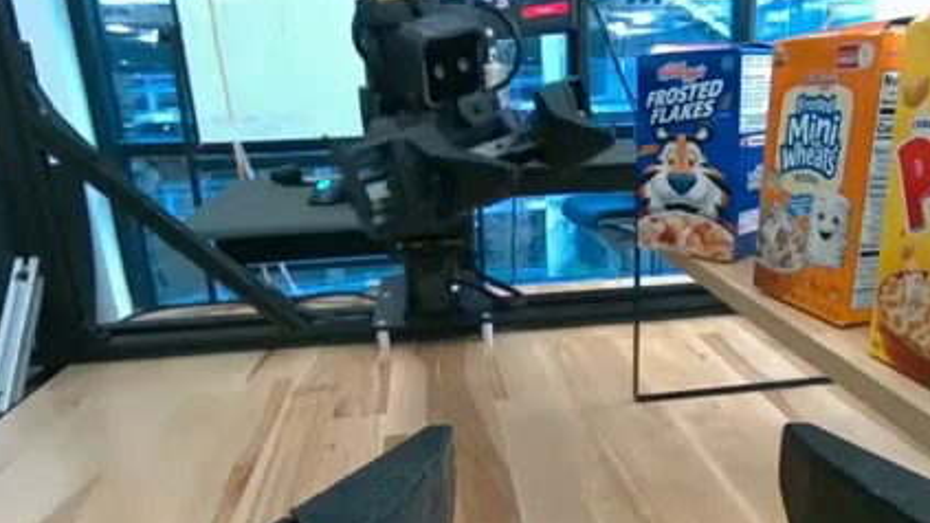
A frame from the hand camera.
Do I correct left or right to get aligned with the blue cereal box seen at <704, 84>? Right.
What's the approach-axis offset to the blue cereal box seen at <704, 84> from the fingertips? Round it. 35 cm.
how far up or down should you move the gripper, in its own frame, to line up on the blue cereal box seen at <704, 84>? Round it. 4 cm up.
